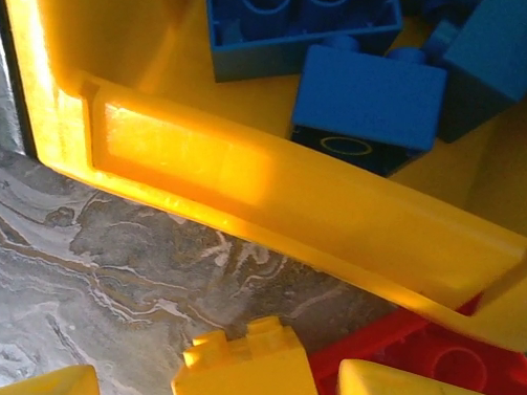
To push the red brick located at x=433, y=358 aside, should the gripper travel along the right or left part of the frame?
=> Right.
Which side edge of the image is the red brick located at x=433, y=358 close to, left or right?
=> Right.
